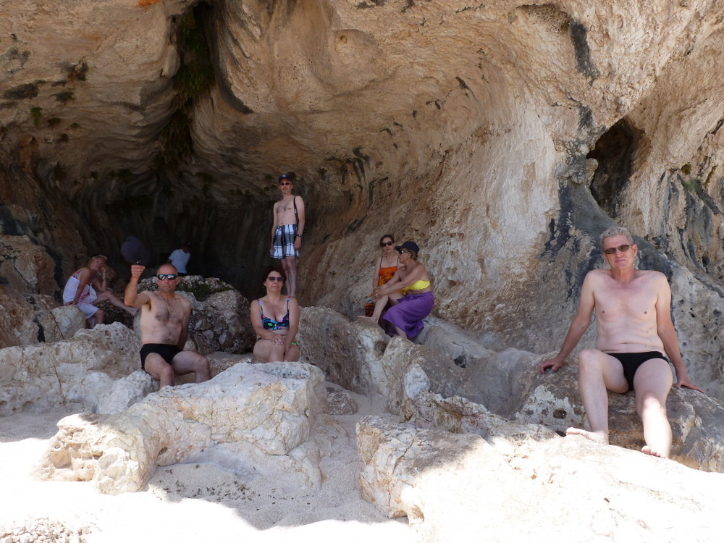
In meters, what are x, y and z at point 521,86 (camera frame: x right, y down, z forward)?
(1.31, -1.51, 5.01)

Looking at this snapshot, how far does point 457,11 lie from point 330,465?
3467mm

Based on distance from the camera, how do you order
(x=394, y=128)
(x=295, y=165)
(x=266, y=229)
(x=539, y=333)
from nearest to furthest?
(x=539, y=333) → (x=394, y=128) → (x=295, y=165) → (x=266, y=229)

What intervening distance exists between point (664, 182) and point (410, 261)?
279 cm

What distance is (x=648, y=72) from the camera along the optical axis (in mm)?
4660

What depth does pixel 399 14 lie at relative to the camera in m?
4.74

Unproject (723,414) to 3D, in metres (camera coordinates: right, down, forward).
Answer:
(1.67, 0.66, 2.83)

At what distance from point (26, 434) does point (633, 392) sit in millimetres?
3164

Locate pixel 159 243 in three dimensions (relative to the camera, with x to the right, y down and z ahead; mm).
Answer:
(-3280, -452, 9914)

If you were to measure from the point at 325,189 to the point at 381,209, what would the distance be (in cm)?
142

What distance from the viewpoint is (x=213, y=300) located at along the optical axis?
625cm

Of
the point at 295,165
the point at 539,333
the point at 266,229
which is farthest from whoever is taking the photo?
the point at 266,229

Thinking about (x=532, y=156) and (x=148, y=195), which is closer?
(x=532, y=156)

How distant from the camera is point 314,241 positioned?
25.9ft

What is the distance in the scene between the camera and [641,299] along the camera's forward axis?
306 centimetres

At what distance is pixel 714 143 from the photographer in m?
6.02

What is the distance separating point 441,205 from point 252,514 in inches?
147

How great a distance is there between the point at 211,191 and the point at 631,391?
729 cm

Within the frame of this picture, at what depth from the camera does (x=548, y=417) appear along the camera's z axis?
3076 mm

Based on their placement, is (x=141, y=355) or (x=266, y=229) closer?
(x=141, y=355)

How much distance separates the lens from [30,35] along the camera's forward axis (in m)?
5.02

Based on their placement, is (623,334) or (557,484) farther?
(623,334)

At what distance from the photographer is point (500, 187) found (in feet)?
17.1
